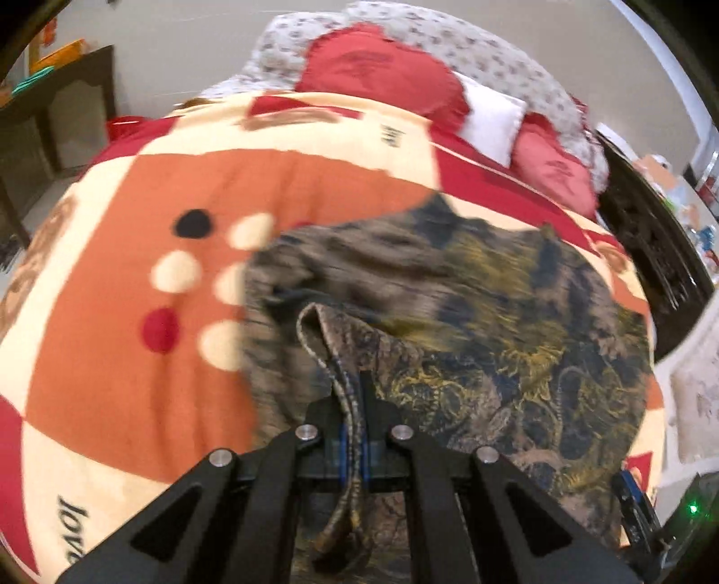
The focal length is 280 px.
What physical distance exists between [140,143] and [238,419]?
313 millimetres

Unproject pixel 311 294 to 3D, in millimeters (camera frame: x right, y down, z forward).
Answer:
(-21, -7, 163)

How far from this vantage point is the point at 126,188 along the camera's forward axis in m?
0.178

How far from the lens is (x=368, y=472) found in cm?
6.9

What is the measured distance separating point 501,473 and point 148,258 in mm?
225

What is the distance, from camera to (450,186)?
247 millimetres

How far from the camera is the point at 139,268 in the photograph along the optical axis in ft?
0.502

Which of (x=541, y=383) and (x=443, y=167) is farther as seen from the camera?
(x=443, y=167)

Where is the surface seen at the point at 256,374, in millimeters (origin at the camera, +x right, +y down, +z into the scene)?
(-47, 36, 135)

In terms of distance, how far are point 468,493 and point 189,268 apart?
0.192m

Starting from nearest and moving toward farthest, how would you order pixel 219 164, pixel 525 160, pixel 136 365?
1. pixel 136 365
2. pixel 219 164
3. pixel 525 160

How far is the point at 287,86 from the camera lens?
0.568 meters

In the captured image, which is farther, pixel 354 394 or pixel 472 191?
pixel 472 191

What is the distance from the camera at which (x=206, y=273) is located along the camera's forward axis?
0.167 meters

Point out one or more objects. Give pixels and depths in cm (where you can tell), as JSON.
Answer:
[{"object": "bed blanket", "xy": [113, 252], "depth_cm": 15.3}, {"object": "small garment", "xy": [472, 324], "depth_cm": 20.0}, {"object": "dark side table", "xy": [45, 117]}, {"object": "white pillow", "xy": [490, 117], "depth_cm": 52.7}]

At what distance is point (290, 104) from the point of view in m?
0.296

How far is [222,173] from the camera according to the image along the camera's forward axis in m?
0.199

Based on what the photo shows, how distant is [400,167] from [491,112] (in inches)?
22.78
